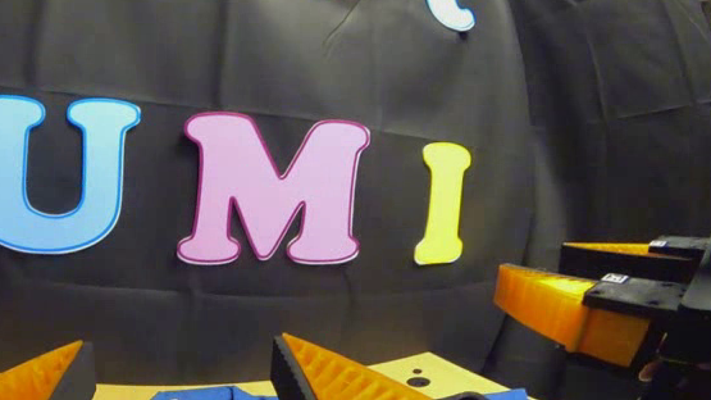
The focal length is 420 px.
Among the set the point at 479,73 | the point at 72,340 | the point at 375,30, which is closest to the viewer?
the point at 72,340

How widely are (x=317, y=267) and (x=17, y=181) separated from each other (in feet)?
1.948

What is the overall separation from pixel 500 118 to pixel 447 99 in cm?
18.6

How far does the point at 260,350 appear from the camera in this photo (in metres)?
0.776

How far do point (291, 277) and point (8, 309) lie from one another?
1.841 ft

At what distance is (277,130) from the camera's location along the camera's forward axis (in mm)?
743

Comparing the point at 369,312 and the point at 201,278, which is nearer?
the point at 201,278

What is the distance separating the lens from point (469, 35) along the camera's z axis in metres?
0.965

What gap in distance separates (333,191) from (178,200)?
0.970ft

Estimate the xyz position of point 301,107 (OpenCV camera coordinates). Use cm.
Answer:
(-9.7, -20.0, 76.3)

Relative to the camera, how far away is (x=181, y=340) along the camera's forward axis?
0.701m

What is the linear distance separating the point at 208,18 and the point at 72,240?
541mm

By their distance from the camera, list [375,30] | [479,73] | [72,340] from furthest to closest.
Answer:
[479,73] > [375,30] > [72,340]

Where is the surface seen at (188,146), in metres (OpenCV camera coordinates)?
(-0.292, -0.107, 0.673)

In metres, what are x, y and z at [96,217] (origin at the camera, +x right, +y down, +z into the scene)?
(-0.435, 0.041, 0.595)

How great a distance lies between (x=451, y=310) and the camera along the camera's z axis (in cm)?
99.0

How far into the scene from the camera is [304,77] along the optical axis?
76.3cm

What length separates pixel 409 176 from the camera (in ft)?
2.889

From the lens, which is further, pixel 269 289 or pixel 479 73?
pixel 479 73

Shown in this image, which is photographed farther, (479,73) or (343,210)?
(479,73)

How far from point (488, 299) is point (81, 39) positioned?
116.7 centimetres

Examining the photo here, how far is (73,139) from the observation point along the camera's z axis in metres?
0.564

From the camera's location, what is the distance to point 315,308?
81.2cm
